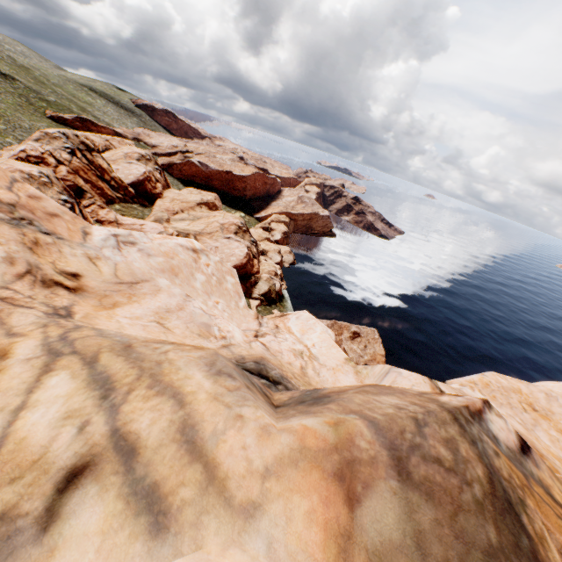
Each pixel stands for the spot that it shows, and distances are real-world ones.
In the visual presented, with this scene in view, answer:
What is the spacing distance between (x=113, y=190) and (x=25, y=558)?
51.8m

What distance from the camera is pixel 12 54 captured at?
6969cm

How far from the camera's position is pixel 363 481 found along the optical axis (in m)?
3.62

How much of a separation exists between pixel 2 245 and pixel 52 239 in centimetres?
151

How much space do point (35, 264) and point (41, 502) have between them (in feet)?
24.9

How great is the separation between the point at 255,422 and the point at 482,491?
10.6 ft

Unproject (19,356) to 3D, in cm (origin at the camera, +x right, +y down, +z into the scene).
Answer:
(-458, 133, 493)

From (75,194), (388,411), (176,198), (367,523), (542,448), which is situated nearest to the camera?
(367,523)

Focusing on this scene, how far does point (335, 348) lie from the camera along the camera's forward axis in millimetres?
14094

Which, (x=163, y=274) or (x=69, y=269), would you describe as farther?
(x=163, y=274)

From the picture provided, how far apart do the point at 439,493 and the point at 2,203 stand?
13.1m

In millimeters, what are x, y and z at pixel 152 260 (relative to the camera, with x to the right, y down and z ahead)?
(-5633, -904, 12305)

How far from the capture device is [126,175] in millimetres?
50500

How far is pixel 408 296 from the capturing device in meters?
68.5

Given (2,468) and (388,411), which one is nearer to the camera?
(2,468)

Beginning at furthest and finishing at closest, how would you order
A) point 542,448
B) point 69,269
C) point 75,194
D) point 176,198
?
1. point 176,198
2. point 75,194
3. point 542,448
4. point 69,269

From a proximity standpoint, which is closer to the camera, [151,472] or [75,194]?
[151,472]

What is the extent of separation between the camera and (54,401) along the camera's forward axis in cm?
414

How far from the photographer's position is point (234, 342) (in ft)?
35.3

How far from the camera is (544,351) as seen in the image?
213ft

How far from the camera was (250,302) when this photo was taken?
42.9m

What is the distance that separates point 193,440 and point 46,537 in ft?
5.13

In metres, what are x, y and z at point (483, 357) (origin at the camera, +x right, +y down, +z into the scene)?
(39.14, 14.86, 54.34)
